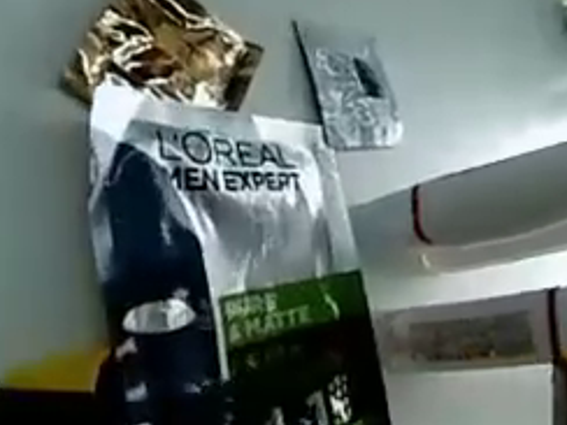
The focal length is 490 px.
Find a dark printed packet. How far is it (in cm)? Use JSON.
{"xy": [233, 291], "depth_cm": 15.3}
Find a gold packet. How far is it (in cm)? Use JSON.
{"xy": [156, 42], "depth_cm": 16.0}
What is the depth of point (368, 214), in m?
0.213
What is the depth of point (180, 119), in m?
0.159
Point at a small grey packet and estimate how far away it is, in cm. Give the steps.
Location: (352, 89)
Opposite edges: (336, 32), (369, 148)
Apparent size = √((369 − 336)² + (148 − 32)²) = 121 px
True size ≈ 6.1 cm
Distance = focal length × true size ÷ apparent size = 490 × 6.1 ÷ 121 = 24.7 cm
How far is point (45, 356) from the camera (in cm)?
10.5
